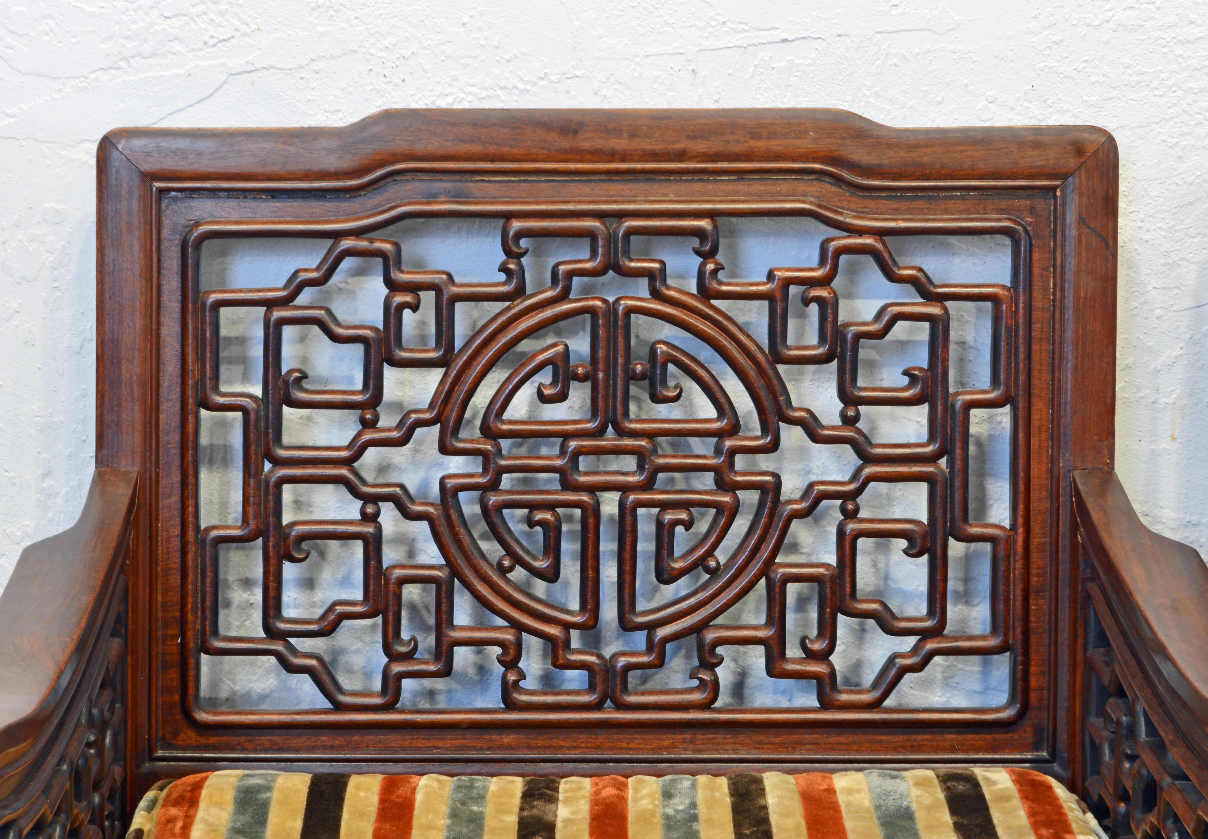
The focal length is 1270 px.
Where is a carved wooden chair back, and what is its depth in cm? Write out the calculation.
Pixel: (605, 436)
Edge pixels: (98, 443), (1113, 414)
Size in pixels = sqrt((1113 - 98)**2 + (443 - 414)**2) = 1015 px
Actual size ~ 62.0 cm
Depth = focal length * actual size / size in pixels = 1270 * 62.0 / 1015 = 77.6 cm
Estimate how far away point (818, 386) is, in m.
0.846
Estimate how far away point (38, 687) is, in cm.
63.1
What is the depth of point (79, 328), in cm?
83.5
